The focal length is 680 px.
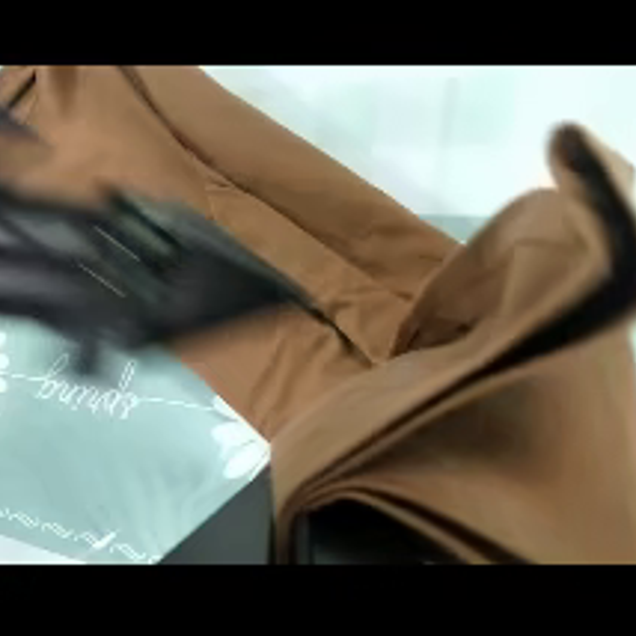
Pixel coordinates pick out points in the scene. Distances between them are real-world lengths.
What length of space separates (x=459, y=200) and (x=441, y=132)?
1.65 inches

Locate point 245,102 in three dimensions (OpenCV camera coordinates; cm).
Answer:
(-4.8, -14.3, 45.7)

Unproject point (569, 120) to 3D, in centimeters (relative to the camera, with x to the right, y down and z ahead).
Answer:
(13.5, -10.6, 38.2)

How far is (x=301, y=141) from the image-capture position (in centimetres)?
44.1

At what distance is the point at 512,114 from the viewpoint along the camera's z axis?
0.394 metres

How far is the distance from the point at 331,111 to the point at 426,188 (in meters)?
0.081

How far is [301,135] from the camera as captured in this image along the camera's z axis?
443 millimetres

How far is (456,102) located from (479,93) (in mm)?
14

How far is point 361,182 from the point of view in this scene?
42.5 cm

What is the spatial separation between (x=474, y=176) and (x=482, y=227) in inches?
1.23

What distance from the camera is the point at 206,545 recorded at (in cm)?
13.5

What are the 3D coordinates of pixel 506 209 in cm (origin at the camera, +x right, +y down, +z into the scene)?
(10.4, -6.0, 38.8)

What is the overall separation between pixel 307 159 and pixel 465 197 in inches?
4.02

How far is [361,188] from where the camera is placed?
1.387 ft

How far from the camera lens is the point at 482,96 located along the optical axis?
1.312 ft

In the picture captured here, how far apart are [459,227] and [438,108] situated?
0.071m

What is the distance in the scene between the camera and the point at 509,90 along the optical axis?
0.394 m

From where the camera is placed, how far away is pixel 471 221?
0.399m
